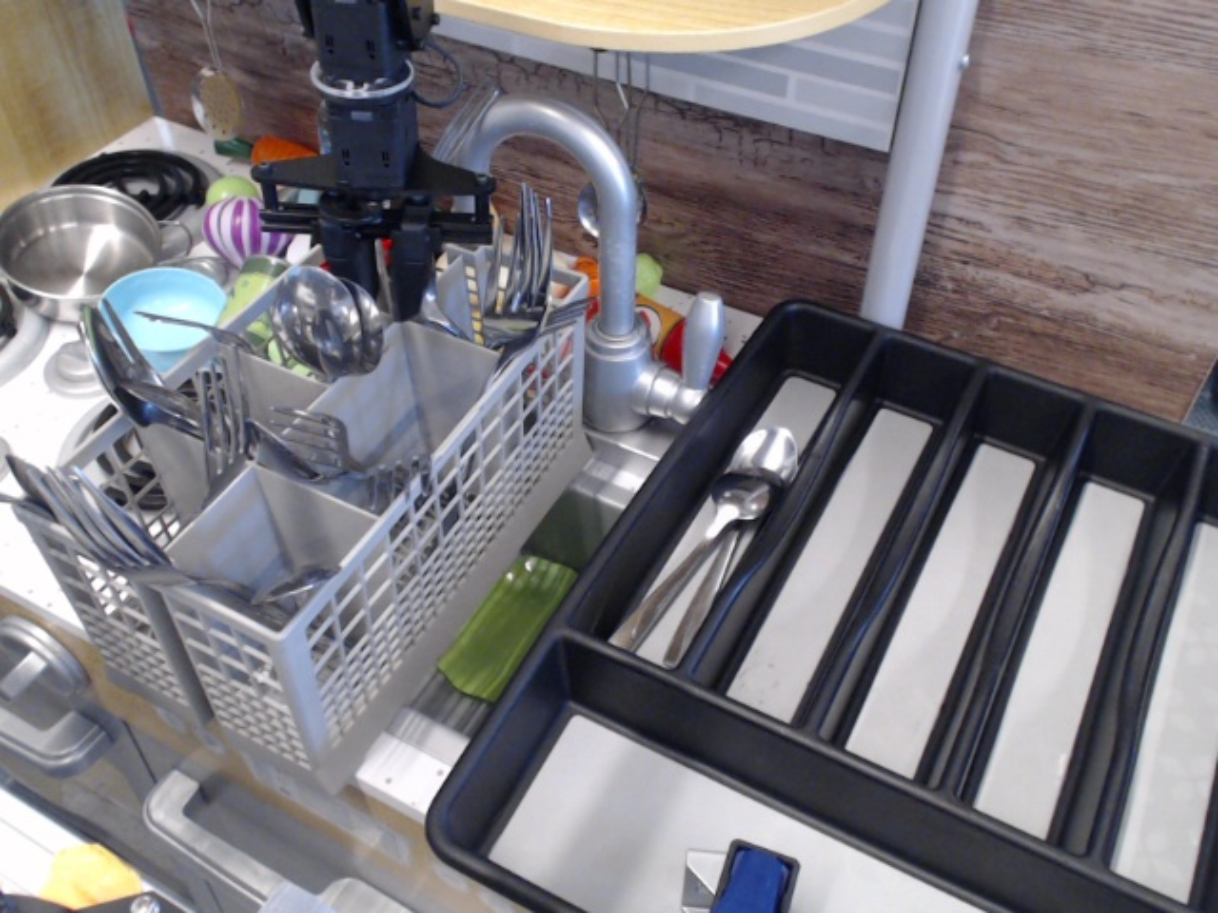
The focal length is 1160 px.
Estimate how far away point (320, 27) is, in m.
0.445
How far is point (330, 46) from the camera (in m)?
0.450
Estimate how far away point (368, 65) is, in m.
0.454
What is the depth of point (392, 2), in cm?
44.7
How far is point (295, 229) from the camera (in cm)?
51.3
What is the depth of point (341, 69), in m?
0.456
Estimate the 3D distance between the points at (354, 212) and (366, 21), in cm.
9.1
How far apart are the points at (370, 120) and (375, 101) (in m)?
0.015
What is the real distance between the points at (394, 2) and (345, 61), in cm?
3.0
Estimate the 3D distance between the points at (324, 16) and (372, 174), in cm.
6.7
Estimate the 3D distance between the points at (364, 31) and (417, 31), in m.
0.024
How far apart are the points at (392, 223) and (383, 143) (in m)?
0.042
